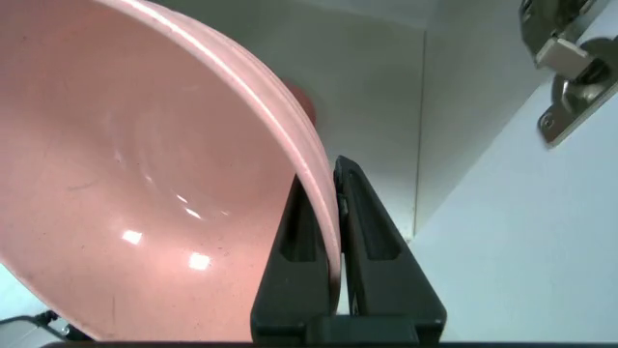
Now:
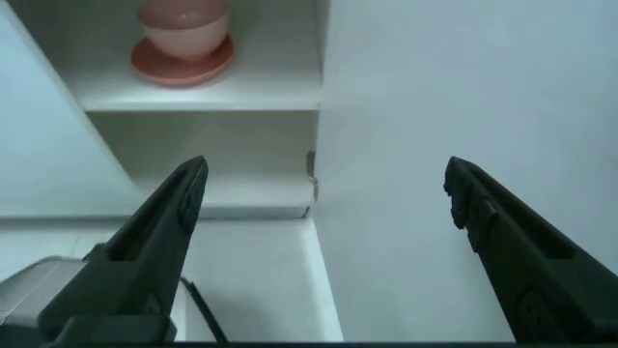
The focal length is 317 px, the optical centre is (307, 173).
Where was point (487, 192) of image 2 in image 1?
on the gripper
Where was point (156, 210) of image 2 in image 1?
on the gripper
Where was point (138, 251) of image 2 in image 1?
on the gripper
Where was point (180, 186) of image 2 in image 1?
on the gripper
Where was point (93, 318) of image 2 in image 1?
on the gripper
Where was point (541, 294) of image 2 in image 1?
on the gripper
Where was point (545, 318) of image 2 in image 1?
on the gripper
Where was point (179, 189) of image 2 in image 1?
on the gripper
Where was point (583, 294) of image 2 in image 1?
on the gripper
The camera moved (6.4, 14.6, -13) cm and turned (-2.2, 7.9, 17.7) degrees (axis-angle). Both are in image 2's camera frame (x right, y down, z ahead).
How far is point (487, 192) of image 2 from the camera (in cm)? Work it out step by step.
Match in image 1: it moves with the camera, so can't triangulate
Depth ≈ 9.1 cm
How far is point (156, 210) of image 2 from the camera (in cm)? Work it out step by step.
Match in image 1: it moves with the camera, so can't triangulate
Depth ≈ 8.9 cm
